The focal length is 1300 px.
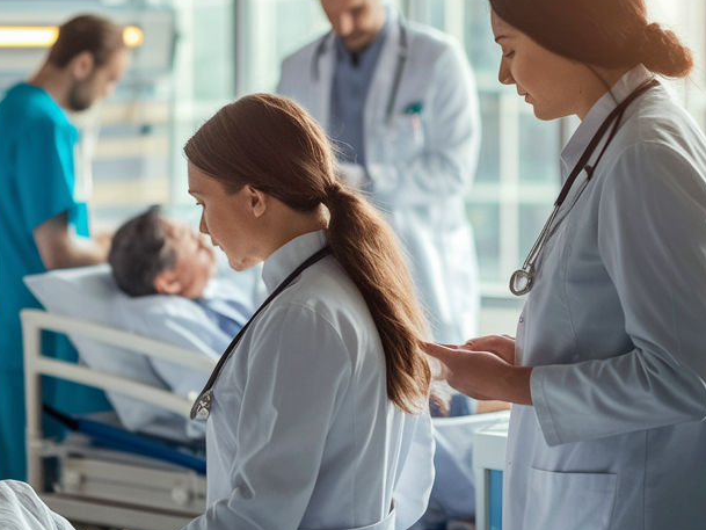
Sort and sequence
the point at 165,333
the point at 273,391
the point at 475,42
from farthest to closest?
the point at 475,42 → the point at 165,333 → the point at 273,391

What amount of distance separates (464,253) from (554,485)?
258cm

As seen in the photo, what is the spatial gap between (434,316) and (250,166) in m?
2.36

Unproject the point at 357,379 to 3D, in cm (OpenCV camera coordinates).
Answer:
(1, 15, 168)

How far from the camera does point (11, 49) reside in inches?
200

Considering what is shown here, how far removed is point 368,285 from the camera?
1.74 metres

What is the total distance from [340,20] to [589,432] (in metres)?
2.58

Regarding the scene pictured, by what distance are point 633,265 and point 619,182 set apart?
107 mm

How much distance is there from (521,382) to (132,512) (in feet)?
5.77

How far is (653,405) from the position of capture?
165 centimetres

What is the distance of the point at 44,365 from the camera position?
331cm

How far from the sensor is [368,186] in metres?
4.23

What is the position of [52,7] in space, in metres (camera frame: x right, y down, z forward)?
(-1.20, -1.03, 5.13)

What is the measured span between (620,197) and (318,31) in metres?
4.41

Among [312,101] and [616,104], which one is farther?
[312,101]

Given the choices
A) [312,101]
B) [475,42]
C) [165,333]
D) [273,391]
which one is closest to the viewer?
[273,391]

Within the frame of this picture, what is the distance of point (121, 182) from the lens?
570 centimetres

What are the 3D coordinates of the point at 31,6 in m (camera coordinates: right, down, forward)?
(-1.27, -1.03, 5.07)

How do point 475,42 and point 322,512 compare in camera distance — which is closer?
point 322,512

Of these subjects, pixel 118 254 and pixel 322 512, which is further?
pixel 118 254

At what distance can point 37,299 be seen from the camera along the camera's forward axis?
346 cm

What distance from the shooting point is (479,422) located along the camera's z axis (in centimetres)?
296

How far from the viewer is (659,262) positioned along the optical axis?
1.63 m
